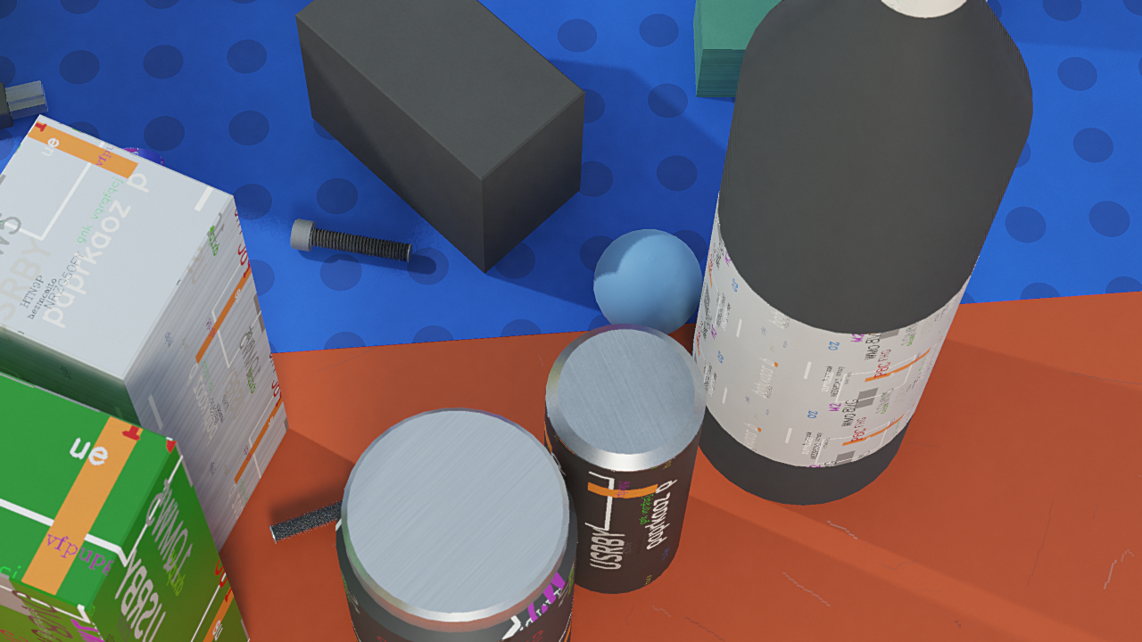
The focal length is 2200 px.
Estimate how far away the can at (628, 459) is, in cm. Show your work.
Real size ≈ 4.7 cm
Endpoints: (552, 457), (694, 461)
Apparent size = √((694 - 552)² + (461 - 457)²) = 142 px
Distance = focal length × real size / apparent size = 2200 × 4.7 / 142 = 72.8 cm
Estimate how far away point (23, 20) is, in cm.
93.4
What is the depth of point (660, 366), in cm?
72.5
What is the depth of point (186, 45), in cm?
93.1
